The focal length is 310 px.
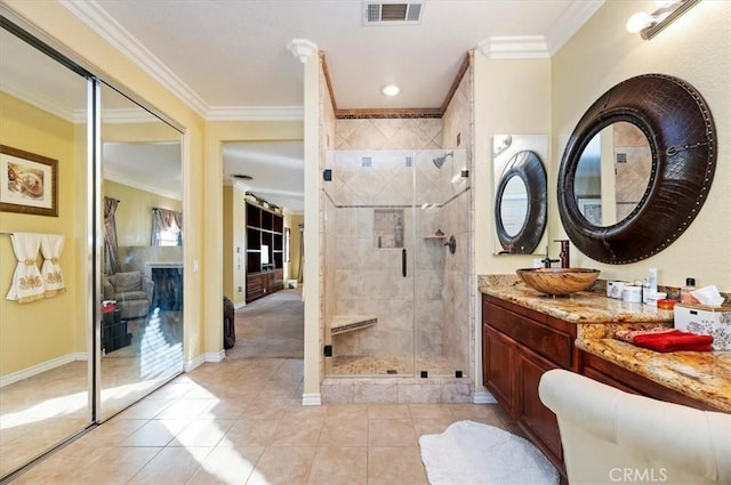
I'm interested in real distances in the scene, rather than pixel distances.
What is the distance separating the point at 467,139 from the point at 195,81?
2.56m

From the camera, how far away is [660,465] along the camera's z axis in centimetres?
56

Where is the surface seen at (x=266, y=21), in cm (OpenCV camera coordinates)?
(-69, -154, 216)

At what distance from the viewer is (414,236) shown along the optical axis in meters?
3.40

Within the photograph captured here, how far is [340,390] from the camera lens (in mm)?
2477

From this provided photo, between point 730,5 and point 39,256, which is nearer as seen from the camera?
point 730,5

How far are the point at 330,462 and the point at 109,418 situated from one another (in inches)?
67.5

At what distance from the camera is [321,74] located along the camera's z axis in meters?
2.57

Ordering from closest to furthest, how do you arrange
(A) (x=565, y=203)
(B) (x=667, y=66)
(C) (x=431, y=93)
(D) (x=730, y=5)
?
(D) (x=730, y=5) < (B) (x=667, y=66) < (A) (x=565, y=203) < (C) (x=431, y=93)

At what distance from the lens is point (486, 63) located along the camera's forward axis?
2465 millimetres

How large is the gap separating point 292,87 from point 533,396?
3.16 meters

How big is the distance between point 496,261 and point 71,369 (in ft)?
11.2

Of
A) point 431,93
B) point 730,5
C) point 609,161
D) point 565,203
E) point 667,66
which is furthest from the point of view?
point 431,93

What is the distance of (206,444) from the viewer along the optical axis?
194 cm

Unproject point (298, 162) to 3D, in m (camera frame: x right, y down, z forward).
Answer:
(-1.09, -1.31, 5.10)

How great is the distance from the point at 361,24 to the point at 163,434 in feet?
10.2

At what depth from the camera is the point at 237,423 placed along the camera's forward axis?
7.11 feet

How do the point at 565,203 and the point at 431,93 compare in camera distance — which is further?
the point at 431,93

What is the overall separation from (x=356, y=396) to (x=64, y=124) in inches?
125

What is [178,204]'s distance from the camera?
3.09m

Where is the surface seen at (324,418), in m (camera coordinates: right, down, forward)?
(-0.29, 1.26, 2.23)

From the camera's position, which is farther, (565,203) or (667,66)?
(565,203)

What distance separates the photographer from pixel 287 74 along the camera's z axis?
9.29 feet
